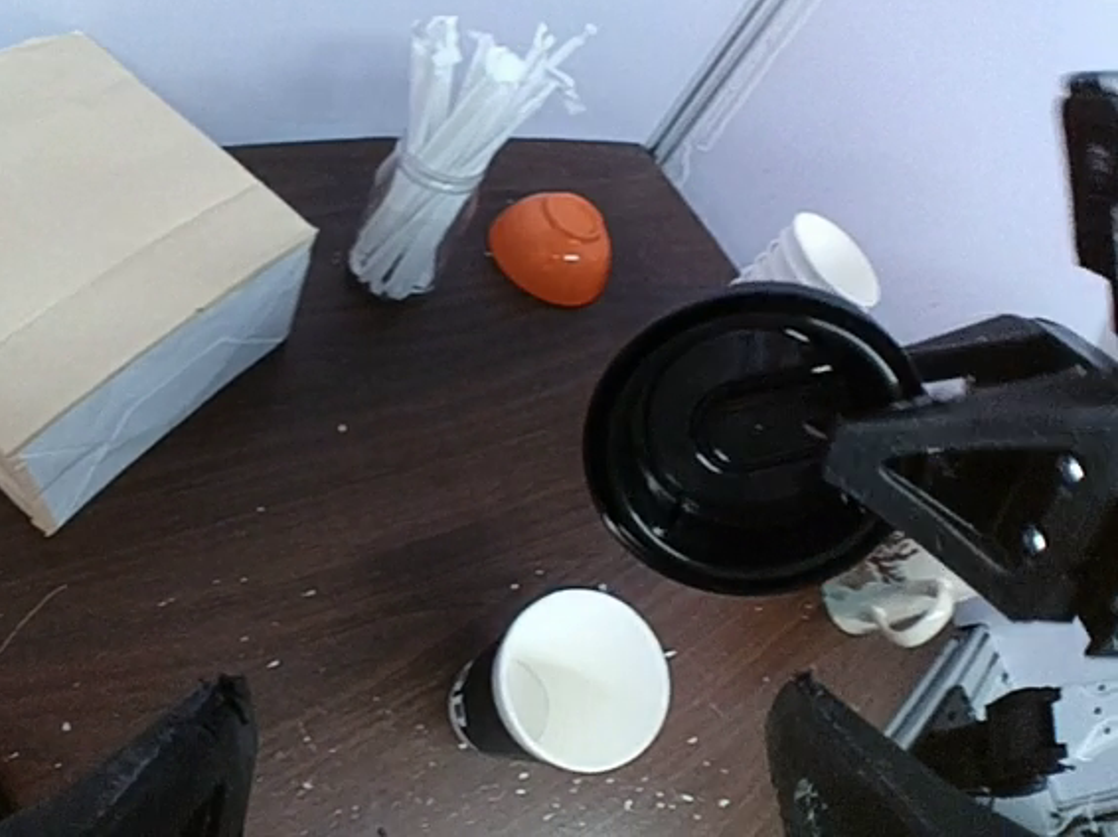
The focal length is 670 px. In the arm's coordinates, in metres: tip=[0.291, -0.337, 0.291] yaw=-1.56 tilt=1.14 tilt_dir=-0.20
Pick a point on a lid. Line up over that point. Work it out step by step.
Lid: at (716, 411)
Where the gripper would land: (296, 779)
Error right in the image ≈ 0.063 m
Error up in the image ≈ 0.082 m
Image right, in the arm's axes = (cos(yaw), sin(yaw)) = (cos(-1.56), sin(-1.56)) = (0.011, -1.000)
Image up, in the arm's axes = (-sin(yaw), cos(yaw)) = (1.000, 0.011)
Move = error right × image right + error up × image up = 0.063 × (0.011, -1.000) + 0.082 × (1.000, 0.011) = (0.083, -0.062) m
Target = tip + move = (0.291, -0.337) + (0.083, -0.062) = (0.374, -0.399) m
Distance to move = √(0.083² + (-0.062)²) = 0.104 m
Lined up before moving (within 0.02 m)? 0.104 ≥ 0.02, so no
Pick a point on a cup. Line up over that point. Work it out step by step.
Cup: at (571, 693)
Where the gripper would land: (296, 779)
Error right in the image ≈ 0.107 m
Error up in the image ≈ 0.044 m
Image right, in the arm's axes = (cos(yaw), sin(yaw)) = (cos(-1.56), sin(-1.56)) = (0.011, -1.000)
Image up, in the arm's axes = (-sin(yaw), cos(yaw)) = (1.000, 0.011)
Move = error right × image right + error up × image up = 0.107 × (0.011, -1.000) + 0.044 × (1.000, 0.011) = (0.045, -0.107) m
Target = tip + move = (0.291, -0.337) + (0.045, -0.107) = (0.336, -0.444) m
Distance to move = √(0.045² + (-0.107)²) = 0.116 m
Lined up before moving (within 0.02 m)? 0.116 ≥ 0.02, so no
